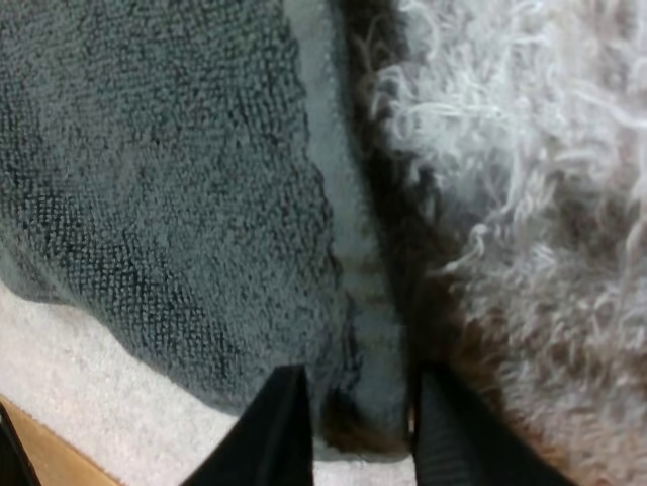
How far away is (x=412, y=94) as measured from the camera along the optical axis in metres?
0.097

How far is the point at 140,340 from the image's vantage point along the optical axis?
0.169 meters

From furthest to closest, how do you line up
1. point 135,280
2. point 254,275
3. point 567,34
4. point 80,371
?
point 80,371 > point 135,280 > point 254,275 > point 567,34

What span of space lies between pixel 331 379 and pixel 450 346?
0.087 feet

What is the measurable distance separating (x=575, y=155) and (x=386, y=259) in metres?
0.037

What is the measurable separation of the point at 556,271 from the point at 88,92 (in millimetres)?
112

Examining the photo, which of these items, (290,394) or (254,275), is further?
(254,275)

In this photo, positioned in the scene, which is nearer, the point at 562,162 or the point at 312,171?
the point at 562,162

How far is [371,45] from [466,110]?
19 millimetres

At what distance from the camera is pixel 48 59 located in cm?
15.1

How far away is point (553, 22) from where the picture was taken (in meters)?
0.079

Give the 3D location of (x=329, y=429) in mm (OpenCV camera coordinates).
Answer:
(0, 37, 128)

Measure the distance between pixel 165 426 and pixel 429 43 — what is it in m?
0.179

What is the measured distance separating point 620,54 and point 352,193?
0.046 metres

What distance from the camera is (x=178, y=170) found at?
0.442 feet

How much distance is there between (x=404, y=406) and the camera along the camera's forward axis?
4.51 inches

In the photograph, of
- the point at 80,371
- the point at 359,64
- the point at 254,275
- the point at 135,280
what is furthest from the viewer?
the point at 80,371

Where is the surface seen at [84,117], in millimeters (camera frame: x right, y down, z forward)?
(-60, -33, 151)

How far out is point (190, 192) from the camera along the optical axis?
0.444 feet

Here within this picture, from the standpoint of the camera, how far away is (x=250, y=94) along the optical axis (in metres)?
0.111

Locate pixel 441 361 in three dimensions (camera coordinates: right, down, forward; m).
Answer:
(0.021, 0.021, 0.116)

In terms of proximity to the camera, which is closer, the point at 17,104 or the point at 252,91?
the point at 252,91

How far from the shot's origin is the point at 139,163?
14.3 cm
